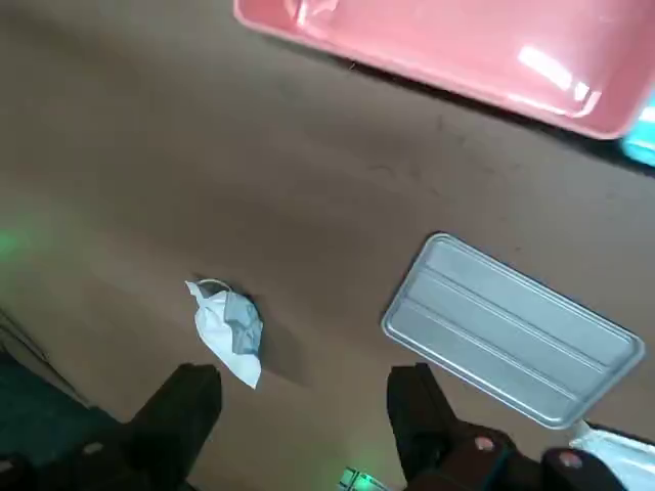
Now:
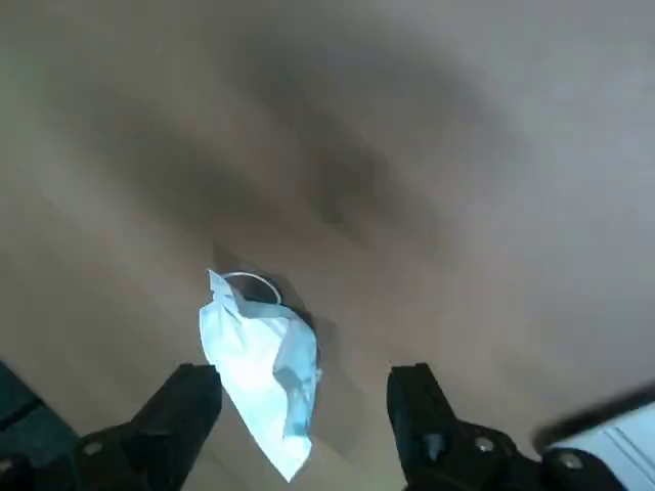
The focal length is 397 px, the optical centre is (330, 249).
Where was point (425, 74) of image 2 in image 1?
[252, 153]
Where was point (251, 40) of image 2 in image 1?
[177, 162]
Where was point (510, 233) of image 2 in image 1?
[316, 213]
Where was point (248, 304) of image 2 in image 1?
[210, 295]
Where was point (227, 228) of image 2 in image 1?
[195, 260]
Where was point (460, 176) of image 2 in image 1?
[284, 194]
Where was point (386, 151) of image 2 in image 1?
[250, 193]
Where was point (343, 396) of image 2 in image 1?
[284, 340]
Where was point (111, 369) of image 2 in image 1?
[158, 382]
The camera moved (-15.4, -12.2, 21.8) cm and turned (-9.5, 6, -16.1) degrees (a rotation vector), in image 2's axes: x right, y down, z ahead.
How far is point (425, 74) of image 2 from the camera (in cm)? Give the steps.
In image 1: (252, 153)
Lens distortion: small
Corrected for the turn = (252, 153) rotated by (9.5, -6, 16.1) degrees = (244, 51)
Parallax in x = 244 − 425 = -181 px
Pixels from centre = 244 − 330 = -86 px
Depth = (focal length × move right − pixels from centre × move ahead) ÷ parallax = (397 × (-15.4) − (-86) × 21.8) ÷ (-181) = (-6113.8 − (-1874.8)) ÷ (-181) = -4239 ÷ (-181) = 23.4 cm
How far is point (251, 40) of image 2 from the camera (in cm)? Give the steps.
In image 1: (177, 162)
Lens distortion: small
Corrected for the turn = (177, 162) rotated by (9.5, -6, 16.1) degrees = (160, 34)
Parallax in x = 160 − 251 = -91 px
Pixels from centre = 160 − 330 = -170 px
Depth = (focal length × move right − pixels from centre × move ahead) ÷ parallax = (397 × (-15.4) − (-170) × 21.8) ÷ (-91) = (-6113.8 − (-3706)) ÷ (-91) = -2407.8 ÷ (-91) = 26.5 cm
